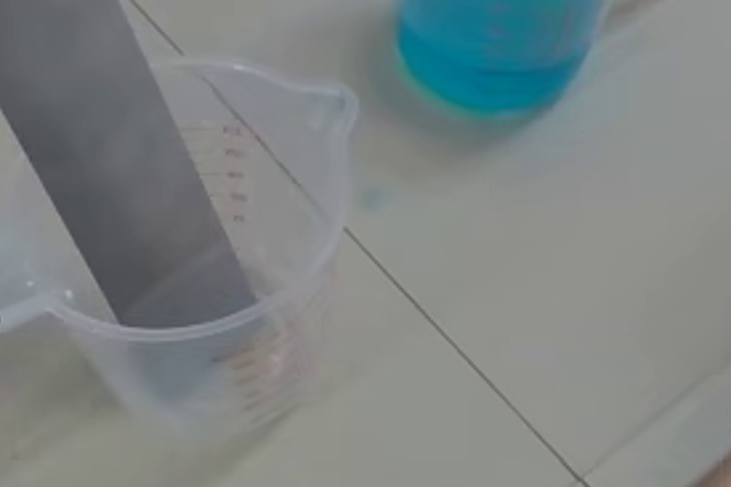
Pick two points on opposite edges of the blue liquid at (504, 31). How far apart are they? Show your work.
True size ≈ 7.0 cm
Opposite edges: (399, 13), (588, 46)
Apparent size = √((588 - 399)² + (46 - 13)²) = 192 px
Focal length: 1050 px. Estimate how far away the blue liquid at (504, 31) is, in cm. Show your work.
Distance = focal length × true size / apparent size = 1050 × 7.0 / 192 = 38.3 cm
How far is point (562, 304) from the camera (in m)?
0.36
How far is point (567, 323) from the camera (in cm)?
35.3
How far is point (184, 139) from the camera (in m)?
0.32
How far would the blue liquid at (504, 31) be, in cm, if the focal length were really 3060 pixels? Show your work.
Distance = focal length × true size / apparent size = 3060 × 7.0 / 192 = 111.6 cm
